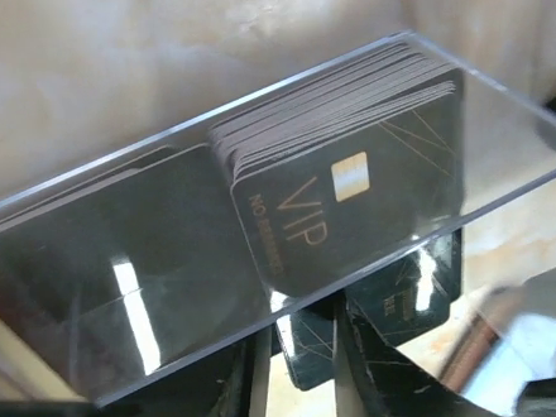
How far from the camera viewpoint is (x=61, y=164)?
0.405ft

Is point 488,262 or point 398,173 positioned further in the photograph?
point 488,262

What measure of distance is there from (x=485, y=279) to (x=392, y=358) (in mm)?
140

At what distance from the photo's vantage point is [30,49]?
0.108 metres

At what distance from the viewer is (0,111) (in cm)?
11.2

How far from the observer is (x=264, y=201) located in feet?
0.395

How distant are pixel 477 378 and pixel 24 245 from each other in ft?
0.708

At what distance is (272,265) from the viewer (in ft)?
0.400

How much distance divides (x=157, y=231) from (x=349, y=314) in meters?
0.047

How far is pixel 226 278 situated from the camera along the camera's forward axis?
12.2 centimetres

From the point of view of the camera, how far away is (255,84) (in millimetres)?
130

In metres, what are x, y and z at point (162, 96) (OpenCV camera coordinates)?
(-0.025, -0.025, 0.123)

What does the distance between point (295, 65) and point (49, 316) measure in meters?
0.083

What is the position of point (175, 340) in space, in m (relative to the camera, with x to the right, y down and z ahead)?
(-0.023, 0.030, 0.122)

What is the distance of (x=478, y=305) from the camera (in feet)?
0.755

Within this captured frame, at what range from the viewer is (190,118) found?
5.07 inches

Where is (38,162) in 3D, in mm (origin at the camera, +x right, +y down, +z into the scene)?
(-52, -10, 121)

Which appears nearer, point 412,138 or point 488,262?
point 412,138

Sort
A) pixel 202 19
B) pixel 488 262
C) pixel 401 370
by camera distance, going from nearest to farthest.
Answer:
pixel 401 370, pixel 202 19, pixel 488 262

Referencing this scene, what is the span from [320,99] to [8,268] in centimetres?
8.2

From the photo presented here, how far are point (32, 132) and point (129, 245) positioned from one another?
31mm

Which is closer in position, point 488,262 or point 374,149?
point 374,149

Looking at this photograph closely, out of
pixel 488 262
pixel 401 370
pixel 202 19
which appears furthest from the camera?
pixel 488 262
